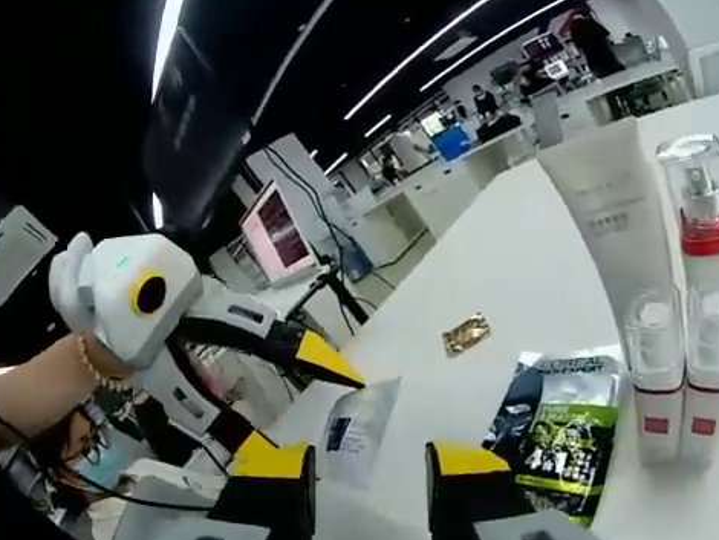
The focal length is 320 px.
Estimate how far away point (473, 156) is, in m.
2.448
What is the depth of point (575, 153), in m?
0.123
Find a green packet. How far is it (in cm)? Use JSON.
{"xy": [551, 432], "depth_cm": 20.7}
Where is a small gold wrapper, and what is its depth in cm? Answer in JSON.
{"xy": [473, 329], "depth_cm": 41.0}
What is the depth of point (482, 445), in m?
0.248
